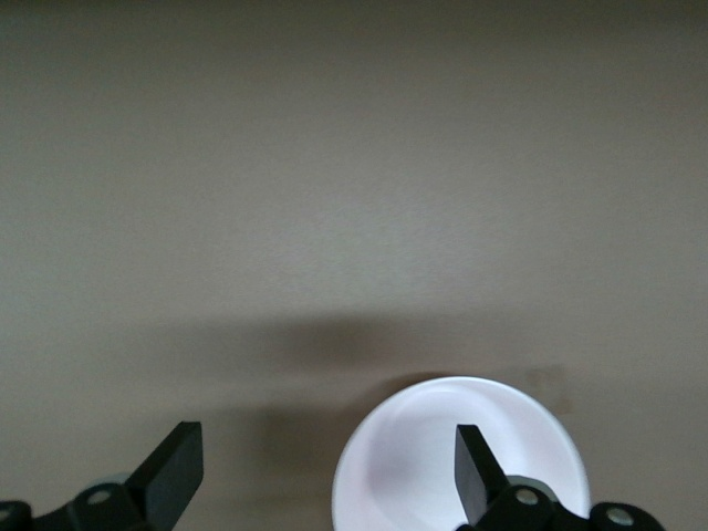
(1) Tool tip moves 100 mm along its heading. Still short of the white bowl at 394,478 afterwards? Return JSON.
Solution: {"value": false}
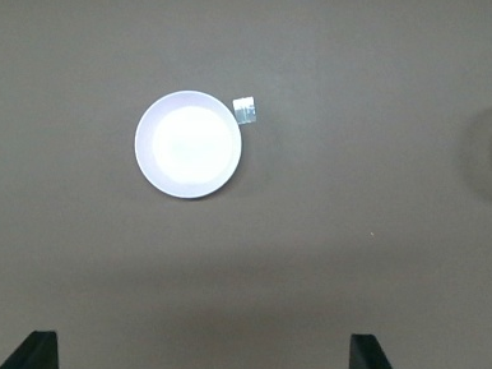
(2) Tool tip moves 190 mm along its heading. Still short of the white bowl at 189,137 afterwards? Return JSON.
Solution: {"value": true}
